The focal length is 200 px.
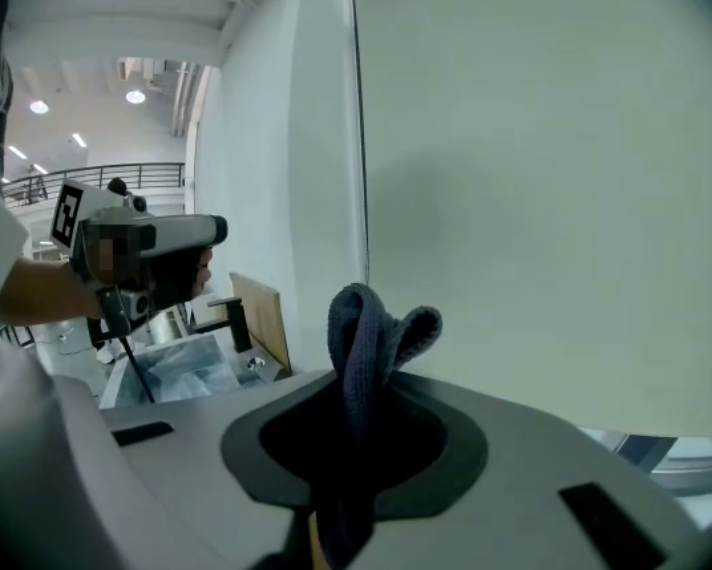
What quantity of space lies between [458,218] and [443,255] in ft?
0.29

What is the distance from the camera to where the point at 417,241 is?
451mm

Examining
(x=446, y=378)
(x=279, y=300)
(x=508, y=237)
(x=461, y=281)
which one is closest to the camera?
(x=508, y=237)

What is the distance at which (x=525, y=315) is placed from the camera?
12.24 inches

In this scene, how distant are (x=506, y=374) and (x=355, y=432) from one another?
432mm

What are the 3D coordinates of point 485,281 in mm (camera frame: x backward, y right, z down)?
(-358, 261, -6)

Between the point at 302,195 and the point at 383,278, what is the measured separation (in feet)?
0.97

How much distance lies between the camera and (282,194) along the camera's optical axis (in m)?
0.42

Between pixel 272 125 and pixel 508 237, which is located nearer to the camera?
pixel 508 237

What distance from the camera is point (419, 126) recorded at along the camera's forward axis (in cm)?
38.6

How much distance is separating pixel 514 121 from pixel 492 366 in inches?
20.03

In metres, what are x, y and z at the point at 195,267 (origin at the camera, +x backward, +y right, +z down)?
(-0.164, -0.154, -0.015)

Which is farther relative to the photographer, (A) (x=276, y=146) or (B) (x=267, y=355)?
(B) (x=267, y=355)

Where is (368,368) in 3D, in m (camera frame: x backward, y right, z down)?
(-0.088, 0.006, 0.038)

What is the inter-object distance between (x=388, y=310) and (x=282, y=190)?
16.11 inches

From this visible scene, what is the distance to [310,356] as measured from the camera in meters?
0.50

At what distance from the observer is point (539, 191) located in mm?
255

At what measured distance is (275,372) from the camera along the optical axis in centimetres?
48.9

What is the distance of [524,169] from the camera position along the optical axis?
0.868 feet

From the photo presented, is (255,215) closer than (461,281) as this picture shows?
No

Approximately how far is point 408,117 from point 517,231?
38.0cm

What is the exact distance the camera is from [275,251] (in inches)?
19.34

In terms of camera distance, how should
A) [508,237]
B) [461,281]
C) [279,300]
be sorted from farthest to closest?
[279,300] → [461,281] → [508,237]
